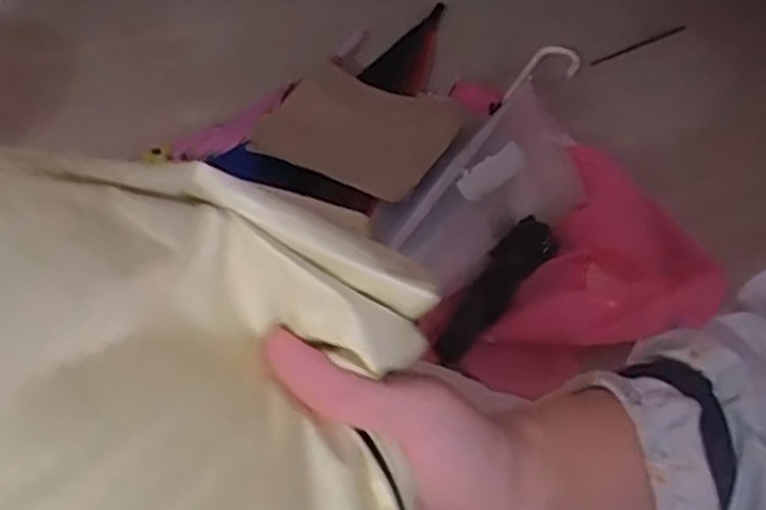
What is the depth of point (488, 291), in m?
0.954
